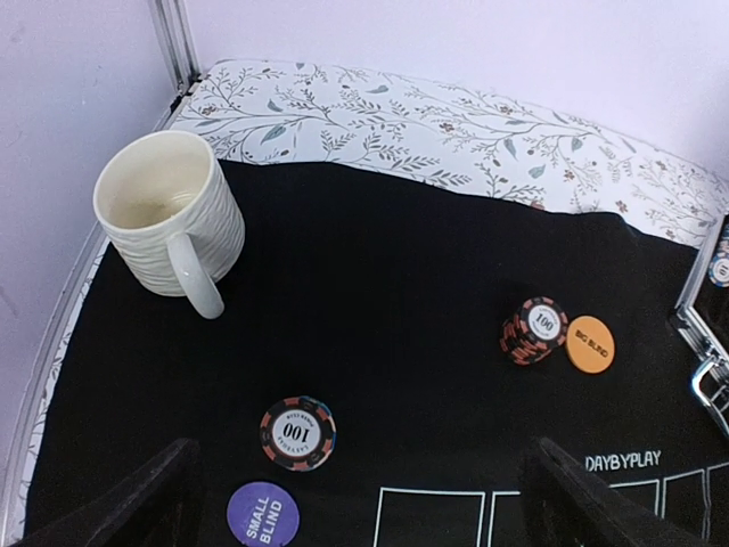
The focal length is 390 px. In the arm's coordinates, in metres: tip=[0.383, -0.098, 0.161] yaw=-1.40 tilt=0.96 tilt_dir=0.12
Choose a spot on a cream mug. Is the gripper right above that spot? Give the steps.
Cream mug: pixel (161, 177)
Spot straight below the gripper: (344, 466)
Error right in the image ≈ -0.147 m
Error up in the image ≈ 0.191 m
Image right, in the arm's axes = (cos(yaw), sin(yaw)) = (cos(-1.40), sin(-1.40)) = (0.170, -0.985)
Image up, in the arm's axes = (-sin(yaw), cos(yaw)) = (0.985, 0.170)
Move = error right * image right + error up * image up = -0.147 * (0.170, -0.985) + 0.191 * (0.985, 0.170) = (0.163, 0.177) m
New position = tip + move = (0.383, -0.098) + (0.163, 0.177) = (0.546, 0.079) m
Distance to move = sqrt(0.163^2 + 0.177^2) = 0.241 m
Lined up (within 0.02 m)? 0.241 >= 0.02, so no
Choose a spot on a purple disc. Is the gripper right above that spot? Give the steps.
Purple disc: pixel (262, 509)
Spot straight below the gripper: (344, 466)
Error right in the image ≈ -0.052 m
Error up in the image ≈ -0.032 m
Image right, in the arm's axes = (cos(yaw), sin(yaw)) = (cos(-1.40), sin(-1.40)) = (0.170, -0.985)
Image up, in the arm's axes = (-sin(yaw), cos(yaw)) = (0.985, 0.170)
Move = error right * image right + error up * image up = -0.052 * (0.170, -0.985) + (-0.032) * (0.985, 0.170) = (-0.040, 0.046) m
New position = tip + move = (0.383, -0.098) + (-0.040, 0.046) = (0.343, -0.052) m
Distance to move = sqrt((-0.040)^2 + 0.046^2) = 0.061 m
Lined up (within 0.02 m)? 0.061 >= 0.02, so no
